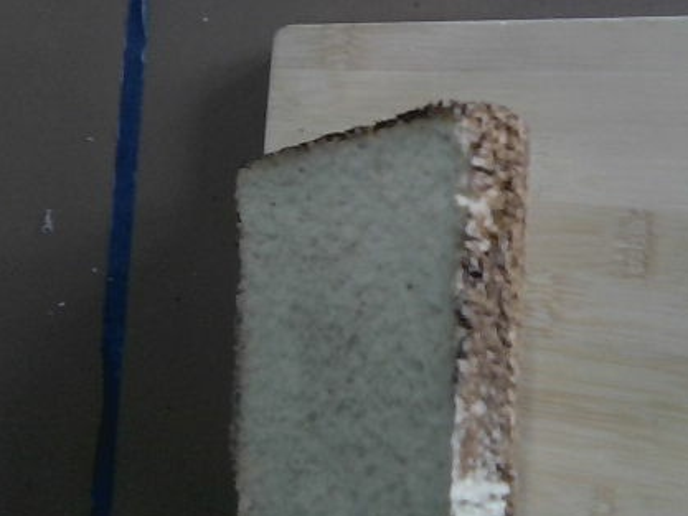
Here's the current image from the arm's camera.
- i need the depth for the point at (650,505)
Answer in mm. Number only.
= 205
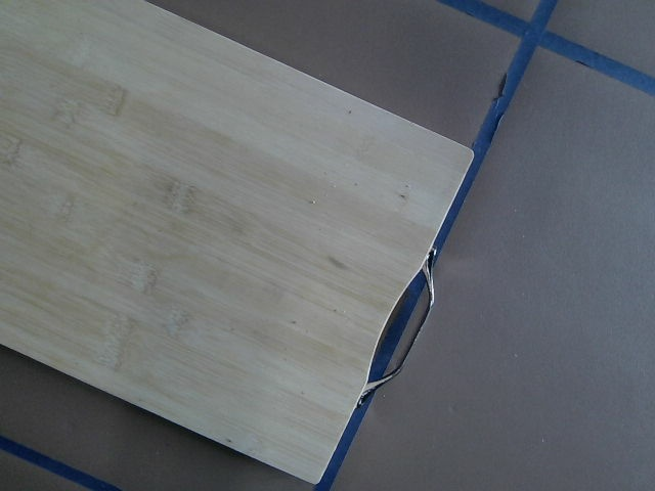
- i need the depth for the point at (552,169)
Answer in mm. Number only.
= 306
